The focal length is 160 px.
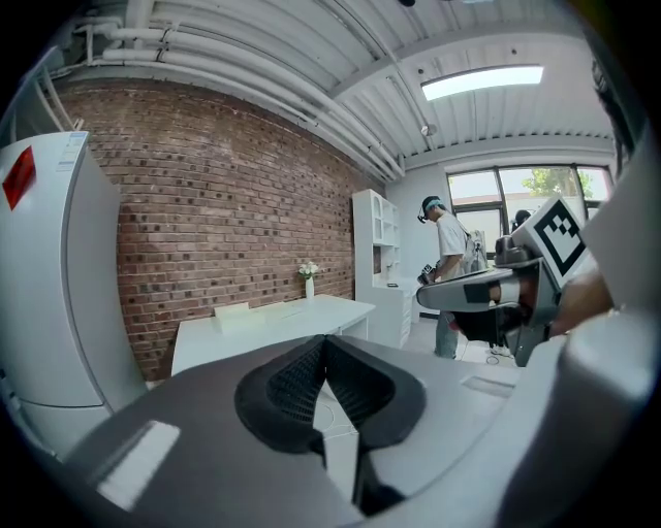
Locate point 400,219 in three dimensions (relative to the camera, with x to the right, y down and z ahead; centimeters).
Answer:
(133.2, -81.0, 268.0)

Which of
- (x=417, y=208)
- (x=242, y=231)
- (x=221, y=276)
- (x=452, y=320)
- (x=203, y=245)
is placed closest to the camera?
(x=452, y=320)

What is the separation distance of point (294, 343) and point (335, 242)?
1700 mm

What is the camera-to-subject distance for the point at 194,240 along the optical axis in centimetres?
80.7

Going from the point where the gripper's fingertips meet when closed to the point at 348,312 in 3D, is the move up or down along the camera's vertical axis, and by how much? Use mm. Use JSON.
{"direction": "down", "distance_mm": 295}

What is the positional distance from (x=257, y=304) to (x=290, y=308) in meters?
0.269

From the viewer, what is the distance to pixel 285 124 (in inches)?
48.32

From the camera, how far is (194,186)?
77.2cm

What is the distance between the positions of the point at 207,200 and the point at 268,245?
21.75 inches

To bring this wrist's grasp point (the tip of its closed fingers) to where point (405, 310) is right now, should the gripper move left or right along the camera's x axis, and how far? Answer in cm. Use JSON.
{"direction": "right", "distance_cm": 87.0}

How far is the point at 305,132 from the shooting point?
4.613 ft

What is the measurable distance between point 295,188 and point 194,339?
1.378 m

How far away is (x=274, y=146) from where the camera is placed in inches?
46.01

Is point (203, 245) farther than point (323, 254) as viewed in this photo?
No

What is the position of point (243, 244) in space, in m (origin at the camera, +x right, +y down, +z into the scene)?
(-0.616, -0.130, 1.046)

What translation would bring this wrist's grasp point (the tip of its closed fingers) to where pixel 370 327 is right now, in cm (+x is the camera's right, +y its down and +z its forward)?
(51.8, 76.1, 172.5)

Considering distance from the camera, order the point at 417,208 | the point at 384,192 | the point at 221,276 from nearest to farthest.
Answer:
1. the point at 221,276
2. the point at 417,208
3. the point at 384,192

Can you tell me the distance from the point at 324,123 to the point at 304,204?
98.9 cm

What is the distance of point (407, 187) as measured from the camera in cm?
254.1

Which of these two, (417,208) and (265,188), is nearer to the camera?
(265,188)

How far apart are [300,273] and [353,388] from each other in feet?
4.469

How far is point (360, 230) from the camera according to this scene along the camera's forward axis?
1853 millimetres

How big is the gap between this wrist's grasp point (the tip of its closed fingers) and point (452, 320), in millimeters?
153

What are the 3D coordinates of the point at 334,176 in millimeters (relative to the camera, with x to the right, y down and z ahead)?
(71, -1046, 1749)

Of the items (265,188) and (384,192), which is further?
(384,192)

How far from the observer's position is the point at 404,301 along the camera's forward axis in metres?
1.576

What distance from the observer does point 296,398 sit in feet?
0.235
